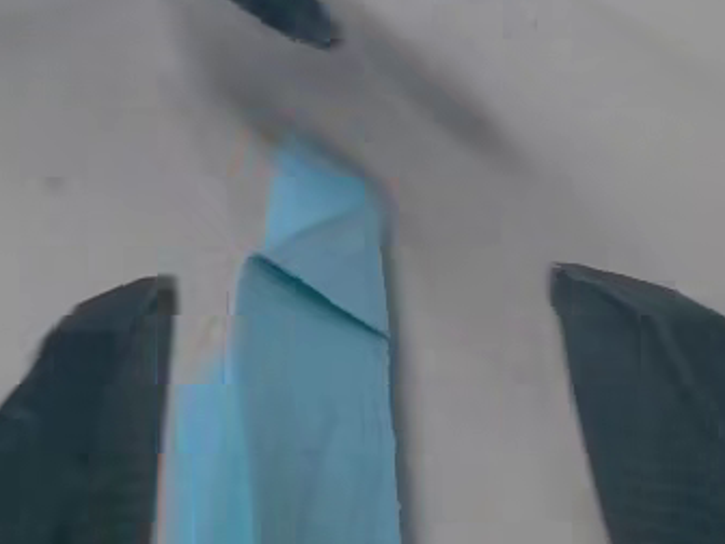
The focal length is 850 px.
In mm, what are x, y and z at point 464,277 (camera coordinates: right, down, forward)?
(24, 1, 204)

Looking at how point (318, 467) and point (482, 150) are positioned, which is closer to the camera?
point (318, 467)

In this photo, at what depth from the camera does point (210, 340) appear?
190 mm

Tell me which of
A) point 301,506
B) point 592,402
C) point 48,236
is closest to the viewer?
point 592,402

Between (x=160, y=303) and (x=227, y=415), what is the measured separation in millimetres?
84

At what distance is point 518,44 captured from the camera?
0.259 m

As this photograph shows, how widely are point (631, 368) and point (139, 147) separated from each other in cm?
18.4

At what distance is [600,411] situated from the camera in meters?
0.090

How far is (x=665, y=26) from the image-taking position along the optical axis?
0.258 meters

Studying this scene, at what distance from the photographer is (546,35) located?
26.0 centimetres

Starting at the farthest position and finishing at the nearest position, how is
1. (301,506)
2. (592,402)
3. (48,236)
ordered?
(48,236)
(301,506)
(592,402)

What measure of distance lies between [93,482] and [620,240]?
165 millimetres

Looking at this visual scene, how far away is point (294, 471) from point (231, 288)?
5.4cm

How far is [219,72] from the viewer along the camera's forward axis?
0.255 metres

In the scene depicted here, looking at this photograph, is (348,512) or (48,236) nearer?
(348,512)

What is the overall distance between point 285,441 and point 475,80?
0.434 ft

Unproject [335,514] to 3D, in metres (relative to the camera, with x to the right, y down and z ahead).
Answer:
(-0.005, 0.044, 0.158)

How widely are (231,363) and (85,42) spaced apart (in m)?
0.146

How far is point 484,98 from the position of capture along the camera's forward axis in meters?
0.245

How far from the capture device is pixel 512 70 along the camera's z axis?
251 millimetres

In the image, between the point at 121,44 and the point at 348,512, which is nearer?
the point at 348,512

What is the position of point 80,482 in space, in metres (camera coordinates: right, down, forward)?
(-0.021, 0.016, 0.063)

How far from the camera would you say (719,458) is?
0.223 ft
